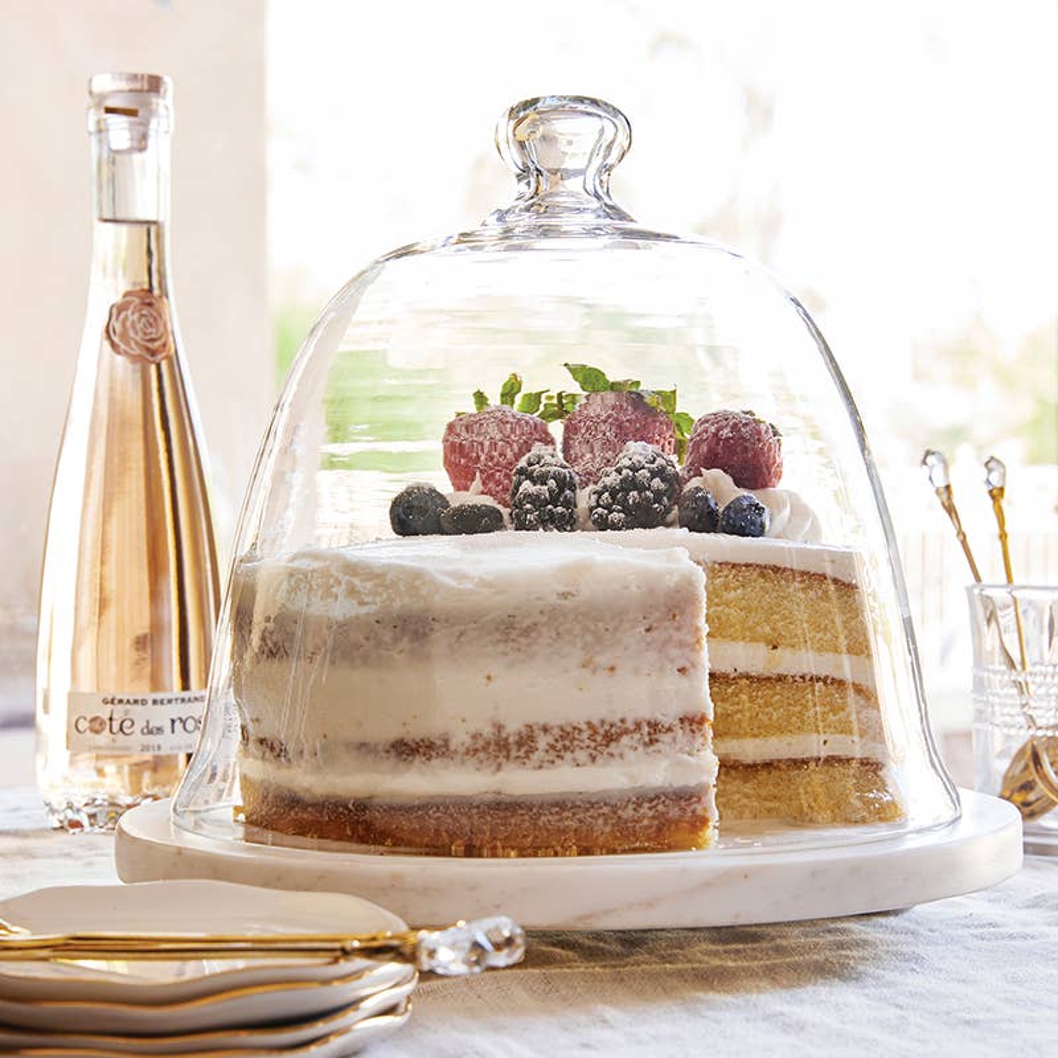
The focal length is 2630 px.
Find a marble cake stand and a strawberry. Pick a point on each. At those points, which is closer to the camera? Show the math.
Marble cake stand: at (611, 876), depth ≈ 81.7 cm
Strawberry: at (615, 422), depth ≈ 93.9 cm
Depths: 81.7 < 93.9
Answer: marble cake stand
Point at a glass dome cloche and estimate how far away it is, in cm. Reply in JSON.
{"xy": [565, 557], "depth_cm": 87.3}
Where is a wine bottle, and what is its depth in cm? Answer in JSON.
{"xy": [127, 503], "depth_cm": 115.5}
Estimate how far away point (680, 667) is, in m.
0.879
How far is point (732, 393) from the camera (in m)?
0.967
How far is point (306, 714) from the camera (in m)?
0.899
